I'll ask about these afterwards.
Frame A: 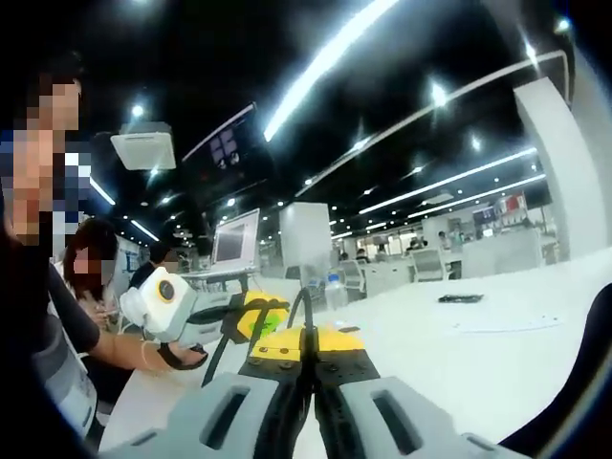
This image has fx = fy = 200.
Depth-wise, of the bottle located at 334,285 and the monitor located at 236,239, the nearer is the bottle.
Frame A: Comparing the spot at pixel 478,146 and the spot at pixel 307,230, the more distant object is the spot at pixel 307,230.
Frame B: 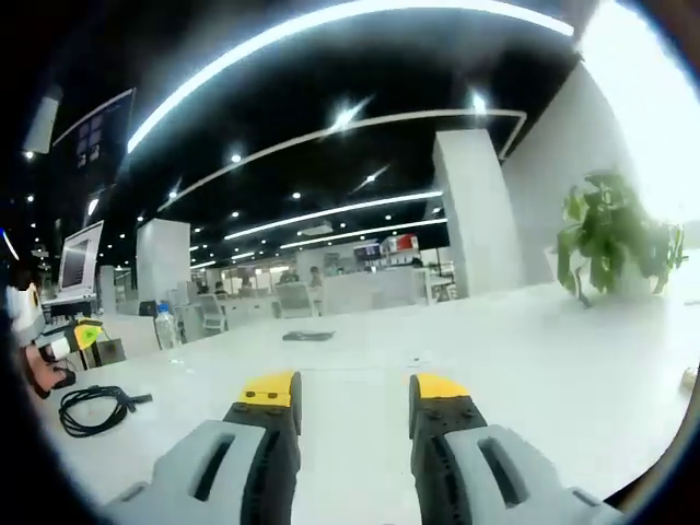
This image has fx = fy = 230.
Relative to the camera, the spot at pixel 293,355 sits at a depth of 0.47 m.
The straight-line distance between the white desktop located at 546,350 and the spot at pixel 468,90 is 2.83 m.
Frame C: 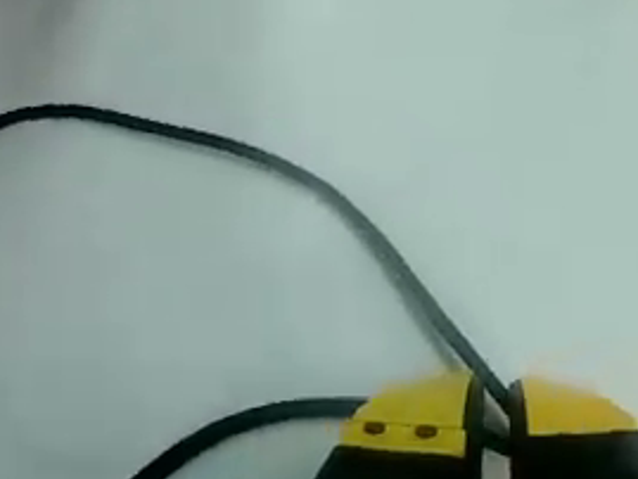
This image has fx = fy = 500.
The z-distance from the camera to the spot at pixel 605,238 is 0.18 m.
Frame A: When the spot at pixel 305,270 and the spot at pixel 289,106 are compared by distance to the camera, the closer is the spot at pixel 289,106.
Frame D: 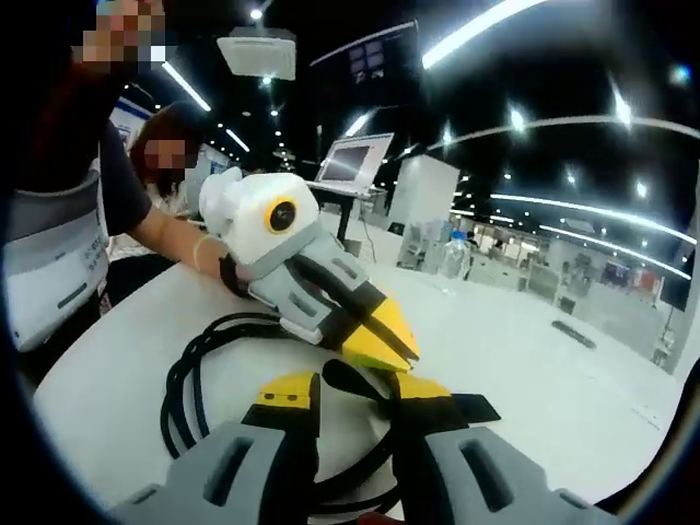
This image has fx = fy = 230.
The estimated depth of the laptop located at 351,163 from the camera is 0.82 m.
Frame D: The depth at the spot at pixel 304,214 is 0.15 m.
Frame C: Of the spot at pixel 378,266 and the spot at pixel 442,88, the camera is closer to the spot at pixel 378,266.
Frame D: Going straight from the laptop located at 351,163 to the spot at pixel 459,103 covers 2.97 m.
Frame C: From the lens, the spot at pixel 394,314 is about 0.15 m away.
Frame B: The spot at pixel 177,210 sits 3.70 m from the camera.
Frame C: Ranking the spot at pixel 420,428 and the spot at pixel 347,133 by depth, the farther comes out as the spot at pixel 347,133.
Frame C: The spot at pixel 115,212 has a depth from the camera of 0.16 m.
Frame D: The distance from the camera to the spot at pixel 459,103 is 2.54 m.
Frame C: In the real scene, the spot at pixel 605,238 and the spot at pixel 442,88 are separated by 0.11 m, point to point.
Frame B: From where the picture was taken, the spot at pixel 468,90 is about 1.89 m away.
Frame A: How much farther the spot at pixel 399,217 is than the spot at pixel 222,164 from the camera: 4.46 m.
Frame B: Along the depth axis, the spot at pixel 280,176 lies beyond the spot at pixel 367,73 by 1.92 m.
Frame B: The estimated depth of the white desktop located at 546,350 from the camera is 0.25 m.
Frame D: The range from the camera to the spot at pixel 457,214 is 4.98 m.
